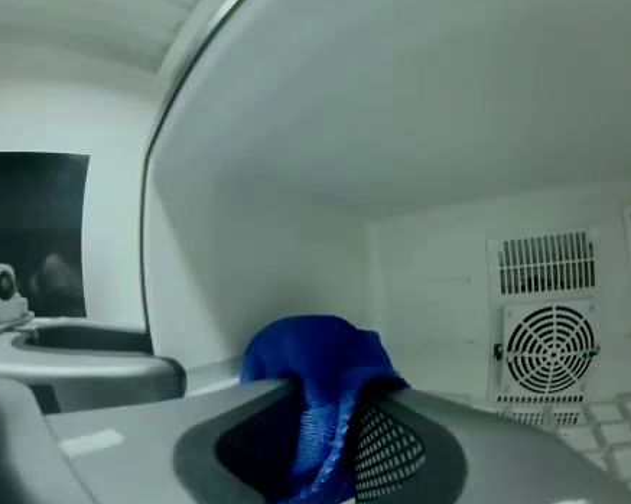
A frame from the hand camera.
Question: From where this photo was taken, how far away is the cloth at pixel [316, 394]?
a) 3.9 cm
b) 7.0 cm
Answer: b) 7.0 cm

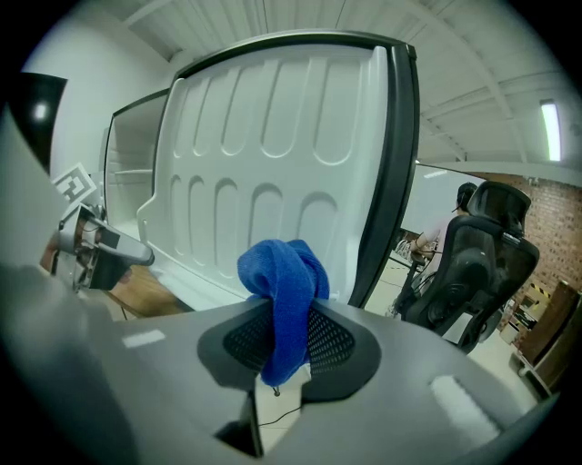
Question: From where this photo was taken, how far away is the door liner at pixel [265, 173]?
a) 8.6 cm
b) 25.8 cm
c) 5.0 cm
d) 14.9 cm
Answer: d) 14.9 cm

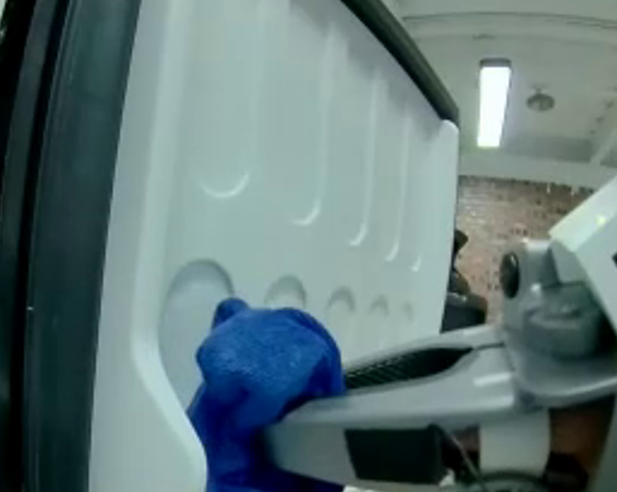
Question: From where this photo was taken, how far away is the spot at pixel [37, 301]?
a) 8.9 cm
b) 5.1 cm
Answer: a) 8.9 cm

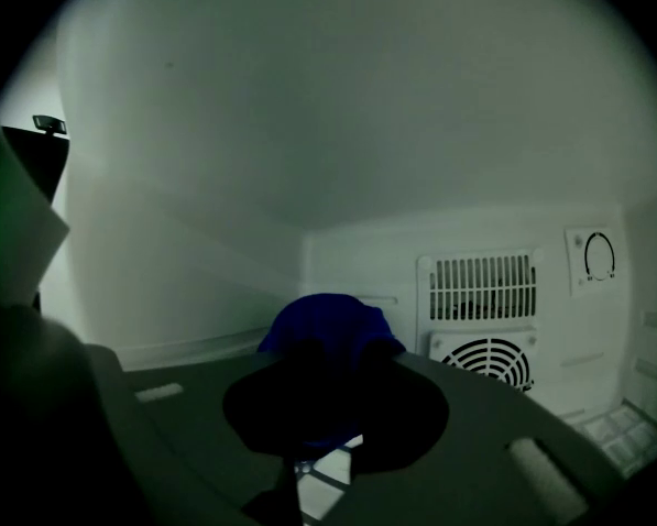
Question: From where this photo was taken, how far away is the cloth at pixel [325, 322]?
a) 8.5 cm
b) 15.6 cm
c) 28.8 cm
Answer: a) 8.5 cm

